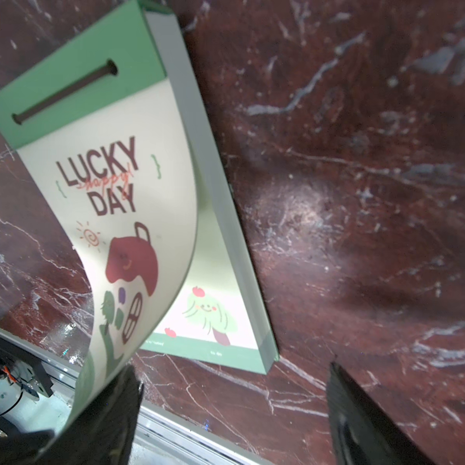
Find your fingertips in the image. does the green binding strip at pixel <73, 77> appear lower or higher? The green binding strip at pixel <73, 77> is higher in the image.
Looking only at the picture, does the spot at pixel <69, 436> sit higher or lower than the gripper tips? The spot at pixel <69, 436> is lower in the picture.
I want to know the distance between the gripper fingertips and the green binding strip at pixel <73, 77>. 11.1 centimetres from the fingertips.
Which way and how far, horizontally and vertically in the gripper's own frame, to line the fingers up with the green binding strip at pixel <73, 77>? It's 5.3 centimetres left and 9.1 centimetres up in the gripper's frame.
